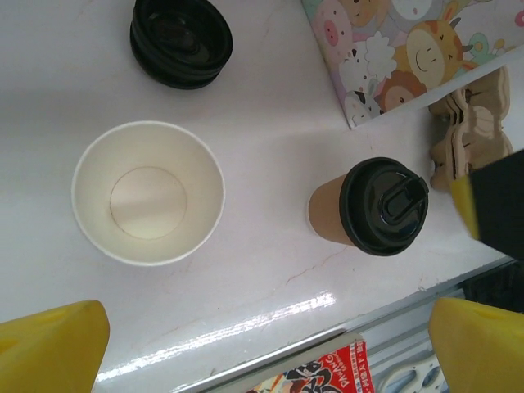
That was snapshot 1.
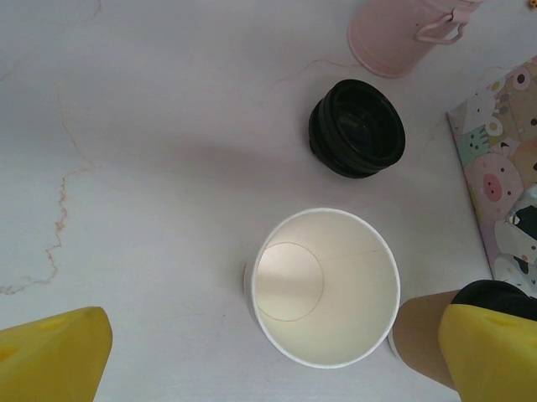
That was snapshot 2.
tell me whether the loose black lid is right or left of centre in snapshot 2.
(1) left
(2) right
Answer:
2
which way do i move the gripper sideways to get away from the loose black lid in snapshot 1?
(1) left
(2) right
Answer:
2
